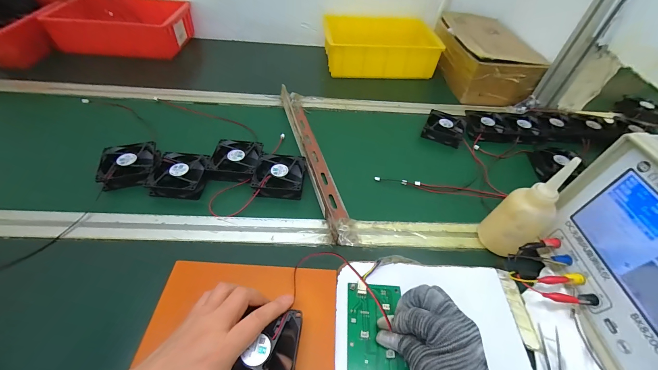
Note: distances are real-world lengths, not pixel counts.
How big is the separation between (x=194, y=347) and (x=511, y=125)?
670 millimetres

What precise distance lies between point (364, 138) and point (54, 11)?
2.703 feet

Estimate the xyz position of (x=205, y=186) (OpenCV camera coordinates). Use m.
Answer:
(-0.203, 0.002, 0.460)

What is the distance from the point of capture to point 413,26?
0.802 m

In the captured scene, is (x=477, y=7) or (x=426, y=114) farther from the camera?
(x=477, y=7)

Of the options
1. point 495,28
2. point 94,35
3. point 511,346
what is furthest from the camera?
point 495,28

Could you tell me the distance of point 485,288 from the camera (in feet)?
1.176

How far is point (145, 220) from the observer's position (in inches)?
16.18

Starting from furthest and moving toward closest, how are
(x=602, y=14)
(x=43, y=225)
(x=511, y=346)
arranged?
(x=602, y=14)
(x=43, y=225)
(x=511, y=346)

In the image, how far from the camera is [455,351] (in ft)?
0.790

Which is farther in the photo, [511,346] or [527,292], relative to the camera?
[527,292]

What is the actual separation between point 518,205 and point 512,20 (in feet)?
2.285

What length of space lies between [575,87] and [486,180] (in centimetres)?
33.3

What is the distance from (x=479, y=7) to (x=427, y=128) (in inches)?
19.85

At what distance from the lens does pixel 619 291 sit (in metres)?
0.300

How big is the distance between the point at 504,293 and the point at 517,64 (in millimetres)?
510

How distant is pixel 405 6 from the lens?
1.088 m

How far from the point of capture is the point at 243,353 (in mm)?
264

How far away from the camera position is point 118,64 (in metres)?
0.722

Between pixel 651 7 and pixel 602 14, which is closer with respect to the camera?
pixel 651 7

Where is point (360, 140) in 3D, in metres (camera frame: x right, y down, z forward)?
(0.066, -0.093, 0.581)

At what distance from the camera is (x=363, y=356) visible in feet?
0.978

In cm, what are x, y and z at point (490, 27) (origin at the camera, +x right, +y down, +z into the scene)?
(43.7, -42.6, 75.5)
